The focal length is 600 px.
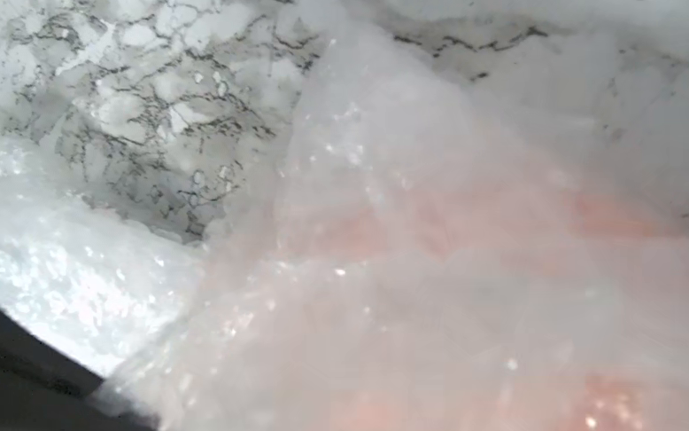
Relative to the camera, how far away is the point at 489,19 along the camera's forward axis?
0.553 feet

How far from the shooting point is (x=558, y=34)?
15.8cm

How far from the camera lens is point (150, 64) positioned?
24.9cm

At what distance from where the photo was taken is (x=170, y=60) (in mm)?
242

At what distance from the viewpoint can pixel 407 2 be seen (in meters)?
0.184

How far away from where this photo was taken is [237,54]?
22.2cm

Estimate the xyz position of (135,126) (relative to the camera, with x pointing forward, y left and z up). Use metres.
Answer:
(0.252, 0.091, 0.036)

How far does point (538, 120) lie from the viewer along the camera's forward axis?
0.159 meters

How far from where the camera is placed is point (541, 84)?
6.29 inches

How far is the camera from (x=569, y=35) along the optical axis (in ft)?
0.513
